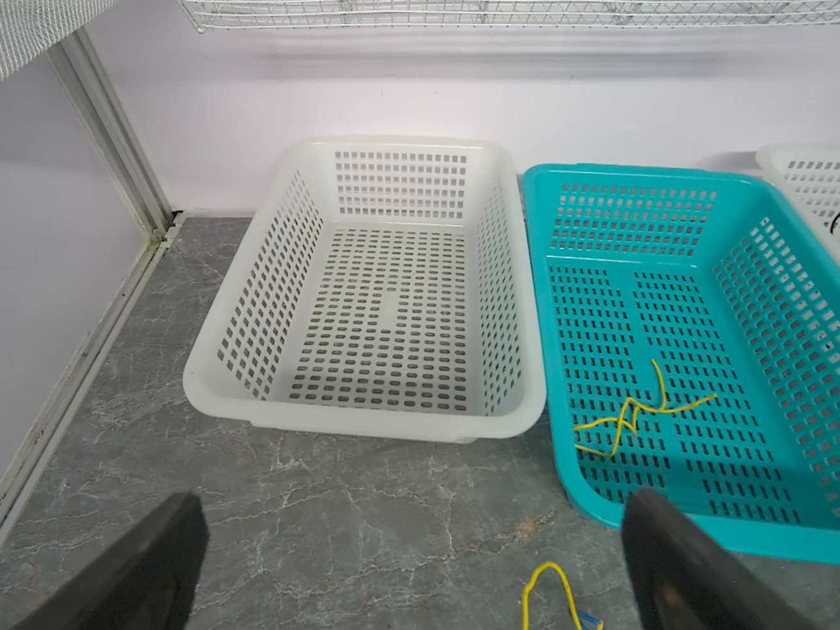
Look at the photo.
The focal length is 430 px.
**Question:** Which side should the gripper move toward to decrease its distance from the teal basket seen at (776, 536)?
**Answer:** Right.

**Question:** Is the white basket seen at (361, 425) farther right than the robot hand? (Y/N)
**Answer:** N.

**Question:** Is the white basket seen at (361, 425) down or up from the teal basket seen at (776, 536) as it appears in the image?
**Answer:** Up.

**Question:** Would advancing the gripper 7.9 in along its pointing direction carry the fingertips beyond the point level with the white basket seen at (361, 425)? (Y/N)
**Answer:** Y.

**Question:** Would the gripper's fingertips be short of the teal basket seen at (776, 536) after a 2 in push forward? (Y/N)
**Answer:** Y.

